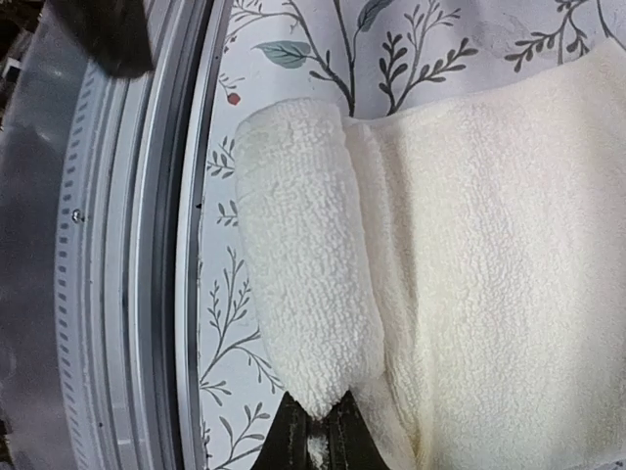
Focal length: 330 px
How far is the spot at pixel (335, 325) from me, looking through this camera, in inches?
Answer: approx. 3.1 in
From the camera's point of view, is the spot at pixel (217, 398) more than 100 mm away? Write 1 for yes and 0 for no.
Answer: 1
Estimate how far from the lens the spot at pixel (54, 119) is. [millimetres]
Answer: approx. 251 mm
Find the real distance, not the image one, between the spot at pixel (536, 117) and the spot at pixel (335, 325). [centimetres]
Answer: approx. 8.8 cm
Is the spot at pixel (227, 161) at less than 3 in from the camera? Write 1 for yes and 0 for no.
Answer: 0
